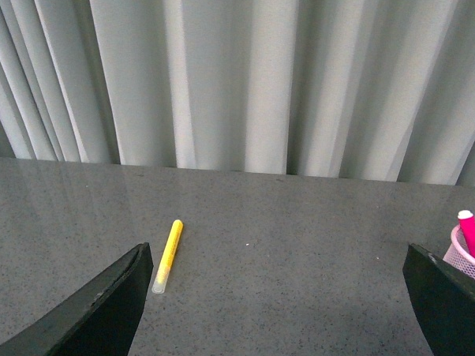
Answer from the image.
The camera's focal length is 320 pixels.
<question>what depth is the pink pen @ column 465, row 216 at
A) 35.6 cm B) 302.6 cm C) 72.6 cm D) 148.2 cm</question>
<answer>A</answer>
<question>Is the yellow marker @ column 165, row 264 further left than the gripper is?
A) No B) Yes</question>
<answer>B</answer>
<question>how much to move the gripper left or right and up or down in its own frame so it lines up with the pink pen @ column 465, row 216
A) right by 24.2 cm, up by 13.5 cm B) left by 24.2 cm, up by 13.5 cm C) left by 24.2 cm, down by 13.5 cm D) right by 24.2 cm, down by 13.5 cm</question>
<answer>D</answer>
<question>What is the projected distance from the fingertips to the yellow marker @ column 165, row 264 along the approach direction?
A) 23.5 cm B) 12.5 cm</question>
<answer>A</answer>
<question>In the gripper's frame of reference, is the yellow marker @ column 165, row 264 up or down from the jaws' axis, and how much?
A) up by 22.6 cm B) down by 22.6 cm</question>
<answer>B</answer>
